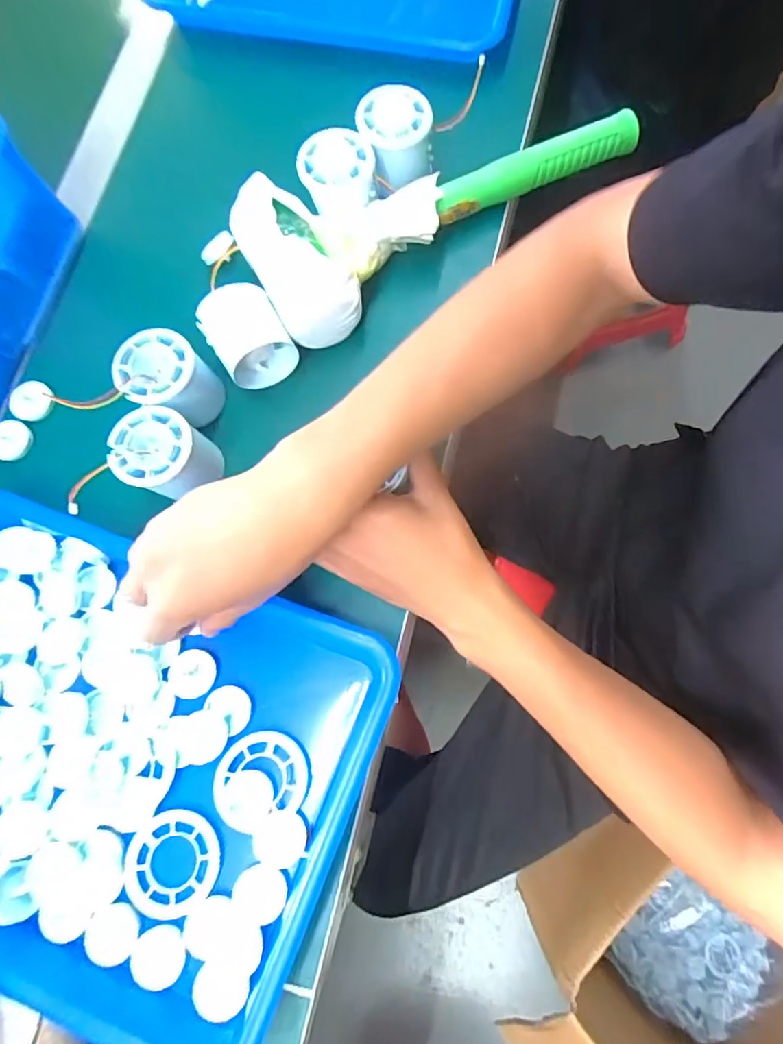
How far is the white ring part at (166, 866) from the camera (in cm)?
31.5
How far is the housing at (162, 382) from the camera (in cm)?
36.9
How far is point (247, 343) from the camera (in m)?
0.354
